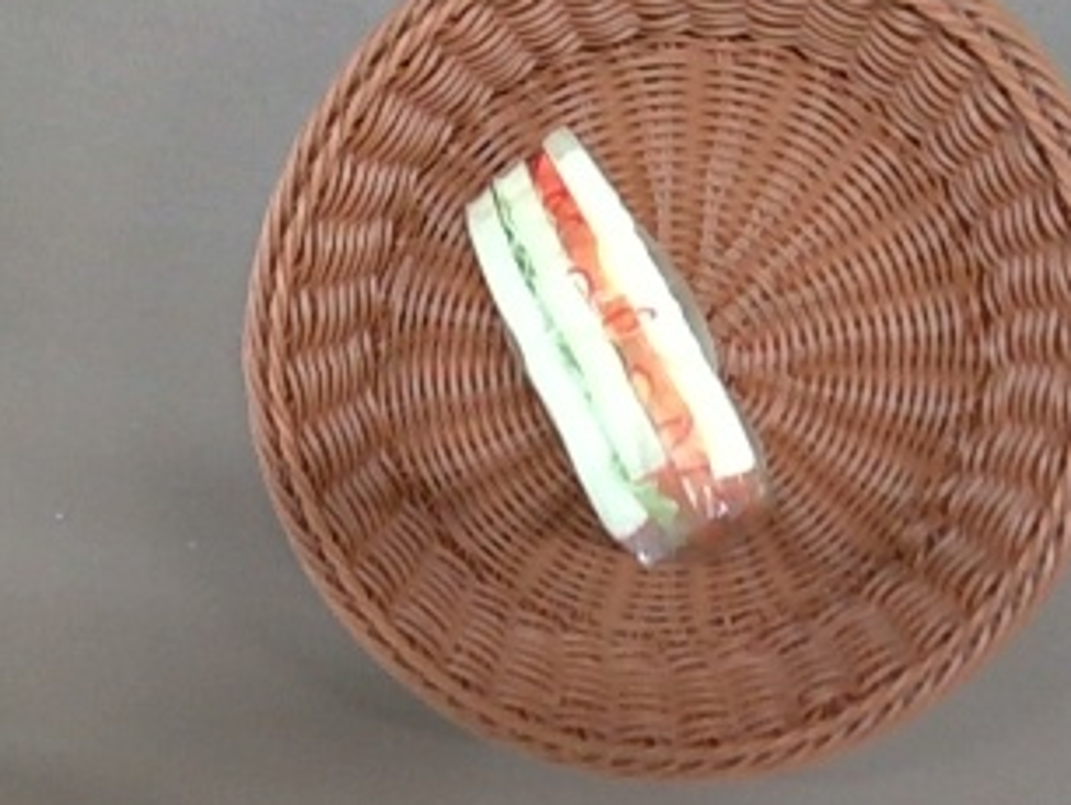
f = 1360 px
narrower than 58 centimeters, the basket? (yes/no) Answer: yes
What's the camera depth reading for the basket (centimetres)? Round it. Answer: approximately 47 centimeters
